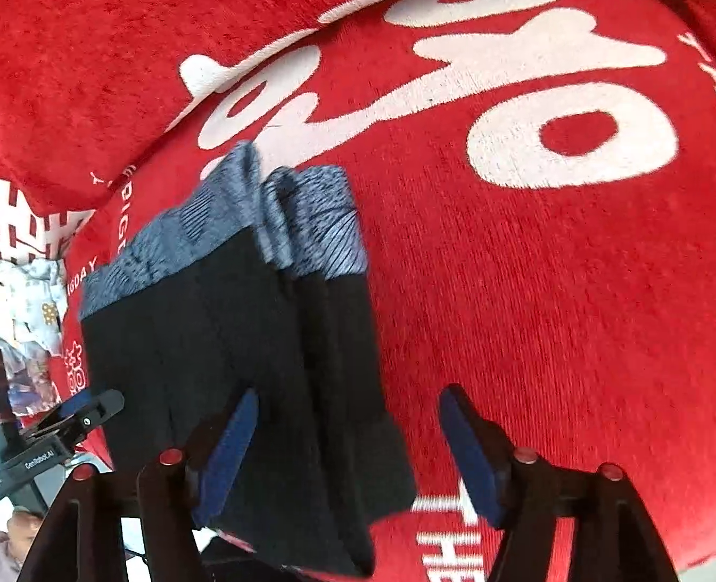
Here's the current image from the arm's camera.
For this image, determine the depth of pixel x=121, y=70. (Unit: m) approximately 0.180 metres
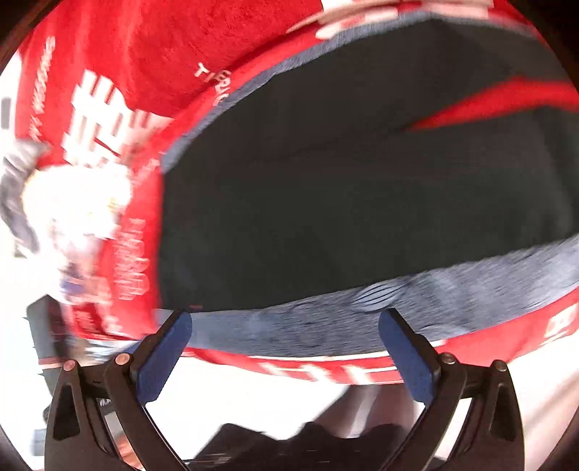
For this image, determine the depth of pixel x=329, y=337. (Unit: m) approximately 0.193 metres
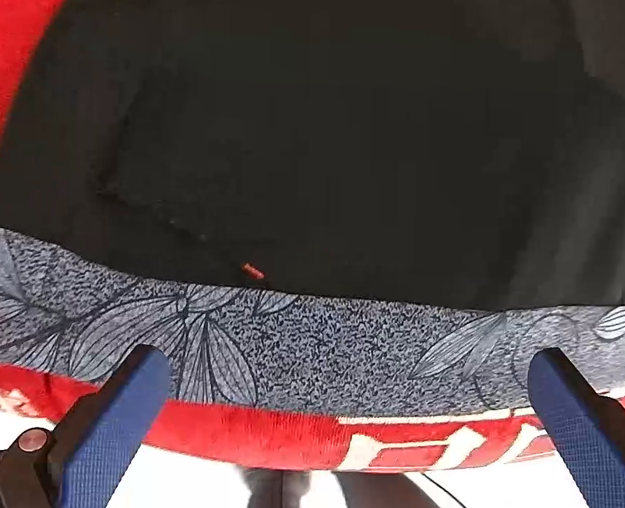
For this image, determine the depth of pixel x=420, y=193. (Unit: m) approximately 0.193 metres
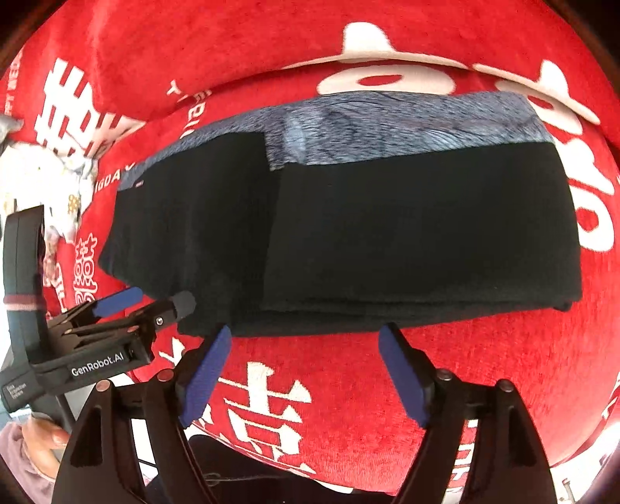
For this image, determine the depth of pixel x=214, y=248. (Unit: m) approximately 0.207 metres
